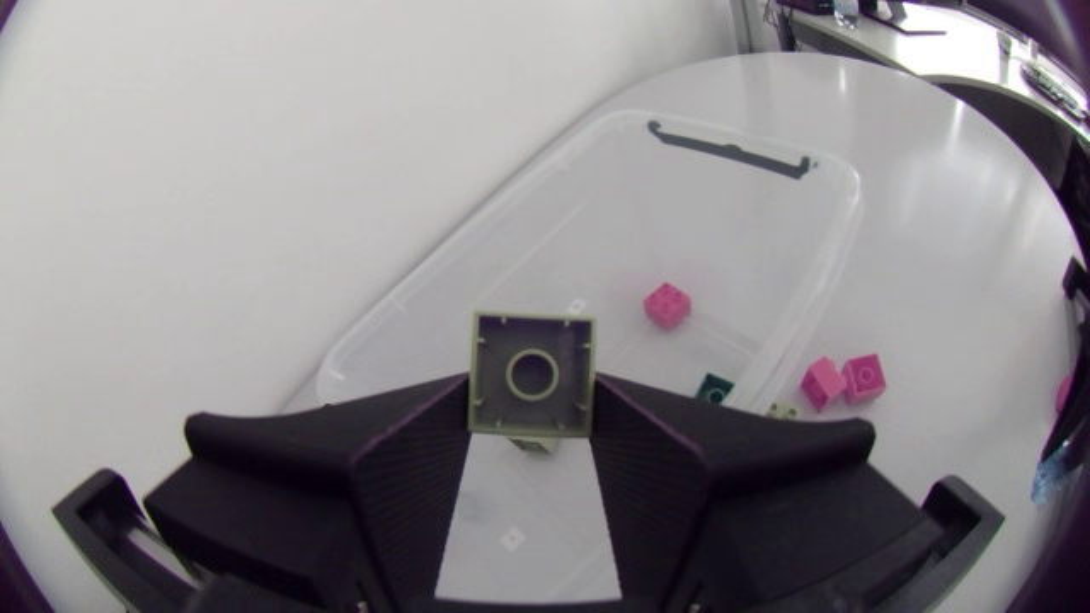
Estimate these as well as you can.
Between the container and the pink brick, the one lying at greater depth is the pink brick.
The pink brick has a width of 3.9 centimeters.
